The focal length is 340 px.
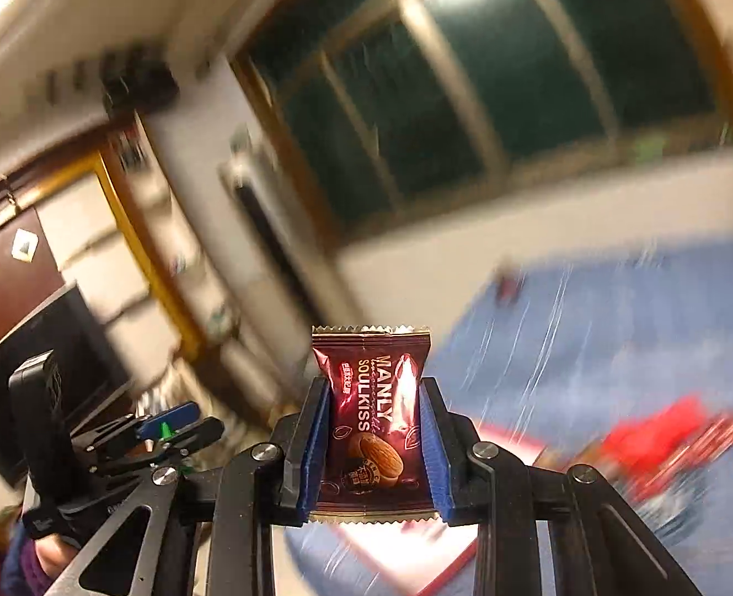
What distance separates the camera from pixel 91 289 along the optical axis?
1529 millimetres

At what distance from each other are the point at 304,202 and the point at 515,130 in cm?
146.1

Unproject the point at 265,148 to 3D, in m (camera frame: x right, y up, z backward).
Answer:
(-0.710, 1.040, -2.135)

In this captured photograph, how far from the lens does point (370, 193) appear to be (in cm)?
207.8

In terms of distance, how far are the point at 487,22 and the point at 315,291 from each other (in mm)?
1879

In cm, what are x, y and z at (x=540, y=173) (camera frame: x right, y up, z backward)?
(82.0, 59.3, -138.0)

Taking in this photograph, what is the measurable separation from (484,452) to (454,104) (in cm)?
177.5

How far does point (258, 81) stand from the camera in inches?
80.05

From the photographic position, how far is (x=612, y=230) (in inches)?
46.39

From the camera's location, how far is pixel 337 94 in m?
1.809

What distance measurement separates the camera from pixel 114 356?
156.2cm

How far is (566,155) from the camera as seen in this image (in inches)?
50.25

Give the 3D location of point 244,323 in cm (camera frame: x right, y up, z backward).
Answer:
(-81.9, -17.2, -217.9)

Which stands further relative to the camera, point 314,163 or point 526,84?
point 314,163

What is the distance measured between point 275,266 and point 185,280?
0.608 meters

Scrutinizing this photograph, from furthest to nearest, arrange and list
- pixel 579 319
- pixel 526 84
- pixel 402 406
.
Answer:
pixel 526 84 → pixel 579 319 → pixel 402 406

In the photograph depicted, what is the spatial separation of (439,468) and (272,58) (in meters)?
2.607

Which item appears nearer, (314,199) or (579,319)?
(579,319)

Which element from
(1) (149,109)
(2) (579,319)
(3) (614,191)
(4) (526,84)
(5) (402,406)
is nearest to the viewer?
(5) (402,406)

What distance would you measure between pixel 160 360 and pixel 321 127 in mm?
1795

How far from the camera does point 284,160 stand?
2183 mm

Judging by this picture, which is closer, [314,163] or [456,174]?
[456,174]

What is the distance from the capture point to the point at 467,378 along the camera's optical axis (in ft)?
2.067
